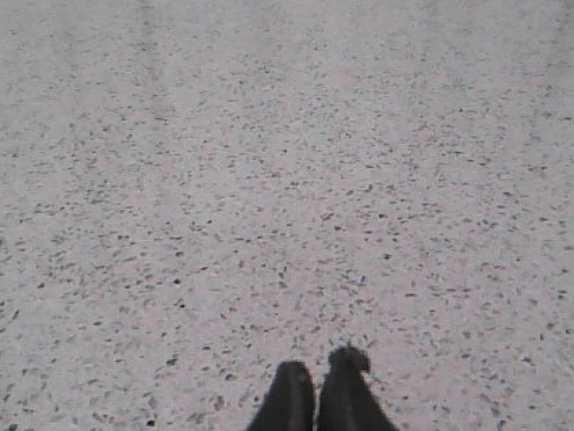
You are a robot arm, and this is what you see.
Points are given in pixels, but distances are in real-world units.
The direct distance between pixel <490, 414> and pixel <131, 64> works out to 267 millimetres.
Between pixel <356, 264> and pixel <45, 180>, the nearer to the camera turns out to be pixel <356, 264>.
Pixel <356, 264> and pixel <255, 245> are 35 millimetres apart.
